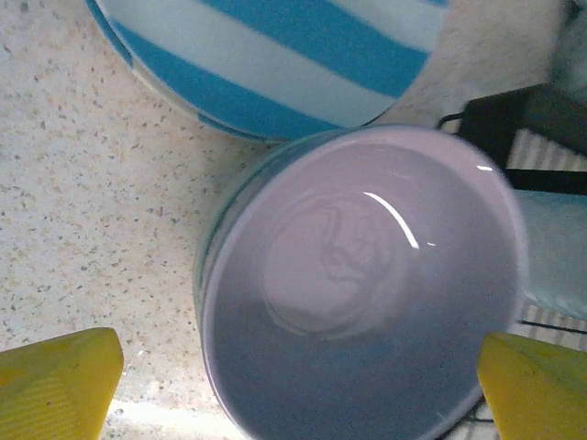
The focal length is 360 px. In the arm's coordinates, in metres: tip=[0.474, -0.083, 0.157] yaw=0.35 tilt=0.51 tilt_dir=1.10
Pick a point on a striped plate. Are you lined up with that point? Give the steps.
Striped plate: at (268, 69)
Going straight down, the gripper lands at: (213, 246)
Offset right in the image ≈ 0.027 m
Offset up in the image ≈ 0.101 m
Image right, in the arm's axes = (cos(yaw), sin(yaw)) = (cos(0.35), sin(0.35)) = (0.939, 0.343)
Image up, in the arm's axes = (-sin(yaw), cos(yaw)) = (-0.343, 0.939)
Move = offset right × image right + offset up × image up = 0.027 × (0.939, 0.343) + 0.101 × (-0.343, 0.939) = (-0.009, 0.104) m
New position = tip + move = (0.474, -0.083) + (-0.009, 0.104) = (0.465, 0.021) m
Length of the move = √((-0.009)² + 0.104²) = 0.104 m
Lined up (within 0.02 m)? 0.104 ≥ 0.02, so no
